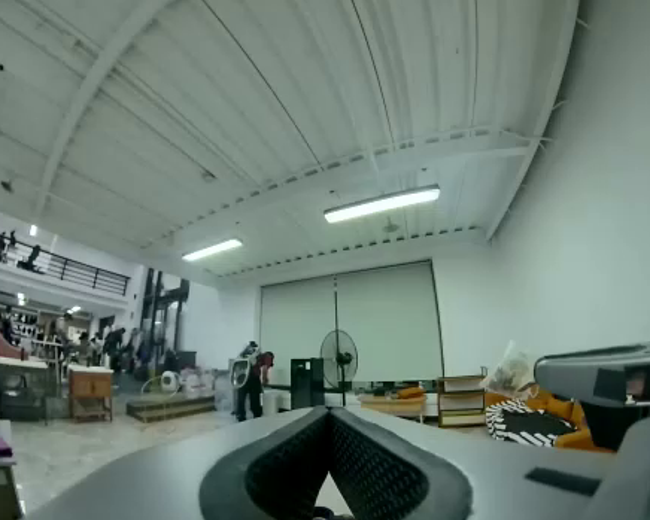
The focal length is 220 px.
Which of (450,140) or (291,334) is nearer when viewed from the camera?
(450,140)

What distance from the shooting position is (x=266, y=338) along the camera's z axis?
13.875 feet

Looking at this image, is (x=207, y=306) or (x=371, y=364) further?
(x=207, y=306)

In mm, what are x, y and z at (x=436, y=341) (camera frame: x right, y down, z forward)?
(1741, 1239, 3124)

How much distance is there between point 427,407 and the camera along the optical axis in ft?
8.60

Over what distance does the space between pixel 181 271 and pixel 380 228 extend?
12.718ft

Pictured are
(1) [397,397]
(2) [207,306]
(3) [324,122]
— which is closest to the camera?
(3) [324,122]

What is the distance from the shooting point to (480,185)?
2.35 meters

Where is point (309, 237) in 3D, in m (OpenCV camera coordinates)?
(-0.245, -0.356, 3.556)

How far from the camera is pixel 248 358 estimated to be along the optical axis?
9.825 feet

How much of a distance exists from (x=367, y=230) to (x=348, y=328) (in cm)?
169.5

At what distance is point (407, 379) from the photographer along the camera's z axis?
308.5 cm

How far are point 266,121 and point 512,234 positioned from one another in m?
3.18

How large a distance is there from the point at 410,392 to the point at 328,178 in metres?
2.81

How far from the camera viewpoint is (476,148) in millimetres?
1730

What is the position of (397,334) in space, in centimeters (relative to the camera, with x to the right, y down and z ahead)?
(118.0, 119.0, 340.1)

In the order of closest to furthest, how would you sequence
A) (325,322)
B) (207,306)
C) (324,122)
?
1. (324,122)
2. (325,322)
3. (207,306)

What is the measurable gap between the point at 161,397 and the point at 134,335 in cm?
458.4

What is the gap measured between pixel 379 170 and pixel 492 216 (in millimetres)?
2106

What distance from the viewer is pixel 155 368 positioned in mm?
4266

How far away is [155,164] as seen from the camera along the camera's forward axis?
190.4 centimetres

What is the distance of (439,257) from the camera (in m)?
3.43

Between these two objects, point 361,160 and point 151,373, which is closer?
point 361,160
